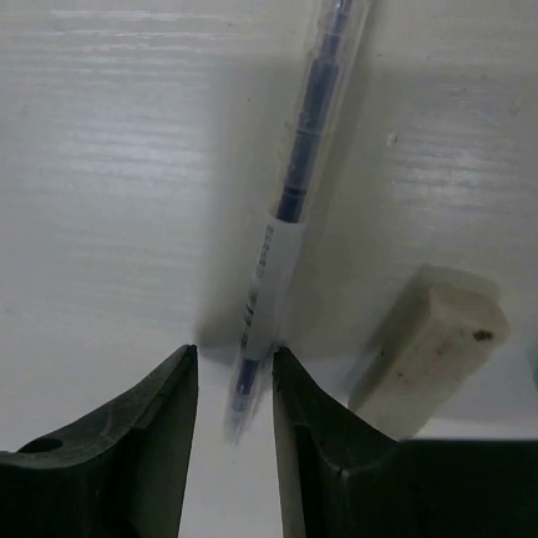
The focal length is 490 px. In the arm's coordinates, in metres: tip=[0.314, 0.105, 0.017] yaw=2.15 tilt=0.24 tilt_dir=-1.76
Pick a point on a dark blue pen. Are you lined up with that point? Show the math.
Dark blue pen: at (294, 187)
Spot straight below the gripper: (233, 356)
Error right in the picture ≈ 0.016 m
Error up in the picture ≈ 0.059 m
Picture right, in the arm's axes = (cos(yaw), sin(yaw)) = (cos(2.15), sin(2.15)) = (-0.547, 0.837)
Picture up, in the arm's axes = (-sin(yaw), cos(yaw)) = (-0.837, -0.547)
Move = error right × picture right + error up × picture up = 0.016 × (-0.547, 0.837) + 0.059 × (-0.837, -0.547) = (-0.058, -0.019) m
Target = tip + move = (0.314, 0.105) + (-0.058, -0.019) = (0.256, 0.086) m
Length of the move = √((-0.058)² + (-0.019)²) = 0.061 m
Lined up (within 0.02 m)? 0.061 ≥ 0.02, so no
